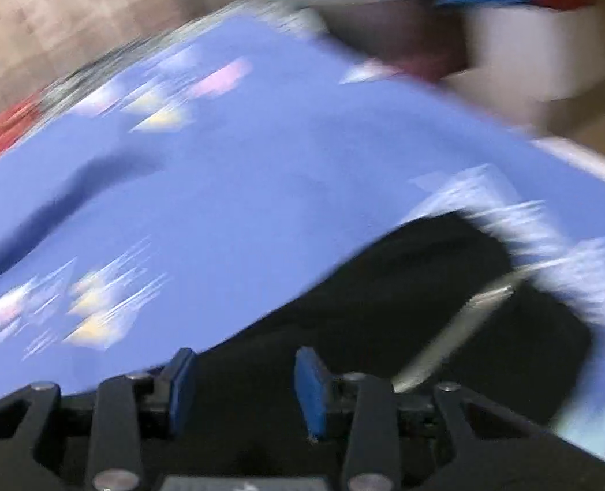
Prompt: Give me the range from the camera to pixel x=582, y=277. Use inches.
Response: 9.4 inches

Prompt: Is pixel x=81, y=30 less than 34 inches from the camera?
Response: no

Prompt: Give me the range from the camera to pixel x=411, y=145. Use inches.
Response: 16.0 inches

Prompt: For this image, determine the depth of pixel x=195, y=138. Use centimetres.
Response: 58.6 centimetres

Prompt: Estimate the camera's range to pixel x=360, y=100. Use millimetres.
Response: 513 millimetres

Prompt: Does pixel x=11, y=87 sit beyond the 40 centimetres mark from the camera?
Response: yes

